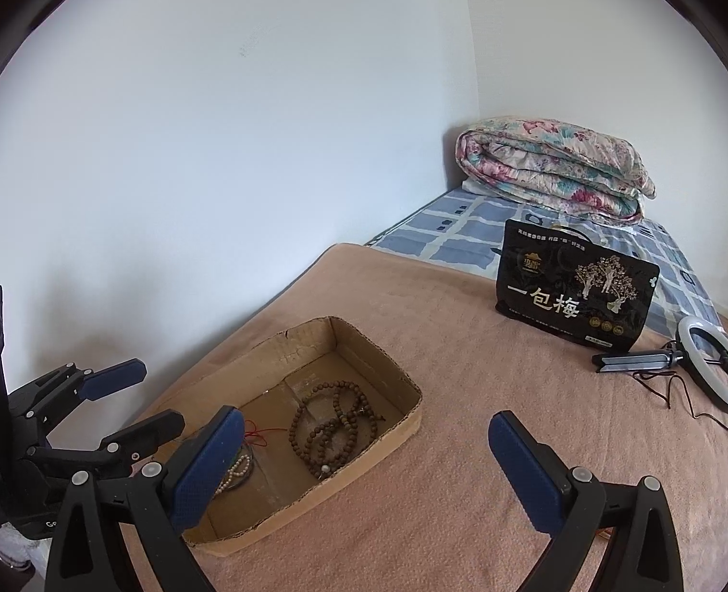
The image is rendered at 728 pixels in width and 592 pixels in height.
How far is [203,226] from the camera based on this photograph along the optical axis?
1.242 ft

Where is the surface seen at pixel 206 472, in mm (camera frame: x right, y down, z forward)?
(-50, 54, 71)

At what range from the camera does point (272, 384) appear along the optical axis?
0.343 m

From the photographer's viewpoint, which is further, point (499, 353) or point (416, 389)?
point (499, 353)

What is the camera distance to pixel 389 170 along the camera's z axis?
72.4 cm

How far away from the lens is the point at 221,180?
0.380m

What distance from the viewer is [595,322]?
1.031 ft

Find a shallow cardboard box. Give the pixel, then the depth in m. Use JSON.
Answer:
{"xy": [400, 372], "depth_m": 0.277}

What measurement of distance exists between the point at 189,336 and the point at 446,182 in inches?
39.56

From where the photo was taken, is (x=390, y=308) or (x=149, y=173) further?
(x=390, y=308)

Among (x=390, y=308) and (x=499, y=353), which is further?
(x=390, y=308)

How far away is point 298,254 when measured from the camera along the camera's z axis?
1.815 feet

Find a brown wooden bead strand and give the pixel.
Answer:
[335,428]

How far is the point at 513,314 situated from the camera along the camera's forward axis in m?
0.413

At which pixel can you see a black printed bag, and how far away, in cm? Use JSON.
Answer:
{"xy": [577, 293], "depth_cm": 32.8}

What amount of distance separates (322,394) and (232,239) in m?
0.277

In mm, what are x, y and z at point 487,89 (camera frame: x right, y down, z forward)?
(601, -1035, 1105)

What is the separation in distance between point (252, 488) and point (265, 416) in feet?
0.297

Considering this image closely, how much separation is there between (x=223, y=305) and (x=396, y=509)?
38.6 centimetres

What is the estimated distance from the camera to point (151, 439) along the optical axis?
112mm
